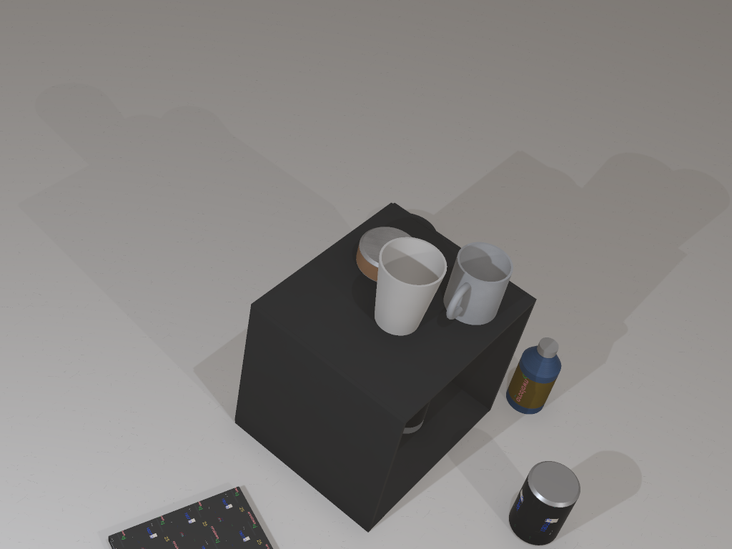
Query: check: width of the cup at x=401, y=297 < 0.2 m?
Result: Yes
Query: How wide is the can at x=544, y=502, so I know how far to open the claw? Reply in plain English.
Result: To fit around the can at x=544, y=502, the fingers should spread 0.07 m.
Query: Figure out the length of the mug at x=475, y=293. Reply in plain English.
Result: Physically, the mug at x=475, y=293 is about 0.11 m in length.
